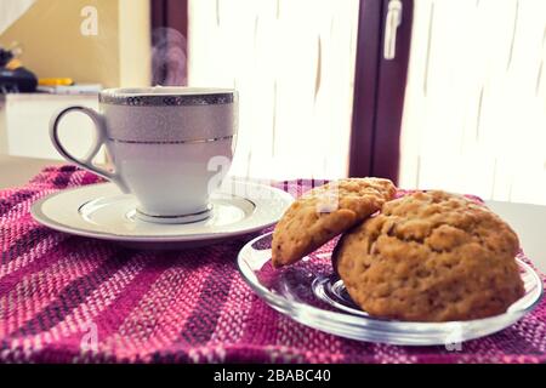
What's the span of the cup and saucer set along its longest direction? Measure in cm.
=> Roughly 14.6 cm.
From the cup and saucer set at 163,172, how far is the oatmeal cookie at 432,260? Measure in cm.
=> That's roughly 17.9 cm.
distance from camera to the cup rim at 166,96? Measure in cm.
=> The camera is 46.4 cm from the cup rim at 166,96.
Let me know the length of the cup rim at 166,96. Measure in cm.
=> I'd put the cup rim at 166,96 at 7.6 cm.
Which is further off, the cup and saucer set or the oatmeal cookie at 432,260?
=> The cup and saucer set sits farther back.
